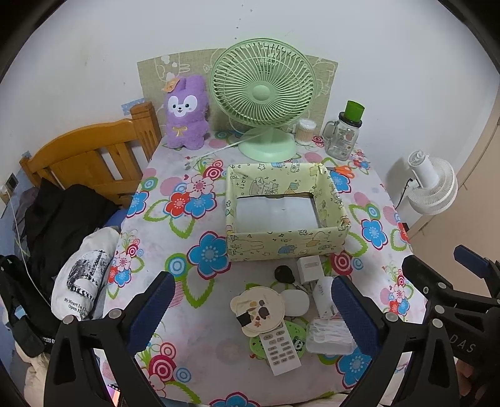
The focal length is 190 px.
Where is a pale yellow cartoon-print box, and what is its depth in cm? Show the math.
Position in the image: (247, 180)
Edges: (285, 163), (289, 257)
Size in pixels = √((289 - 285)² + (257 - 163)²) = 94 px
Physical size ≈ 17.7 cm
Depth = focal length × physical size / size in pixels = 190 × 17.7 / 94 = 35.8 cm
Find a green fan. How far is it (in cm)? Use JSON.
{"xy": [262, 82], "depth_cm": 29.2}
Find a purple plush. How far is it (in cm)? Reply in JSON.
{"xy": [186, 103], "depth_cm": 43.6}
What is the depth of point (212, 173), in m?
0.475
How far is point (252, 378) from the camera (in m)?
0.229
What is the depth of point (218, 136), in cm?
58.0
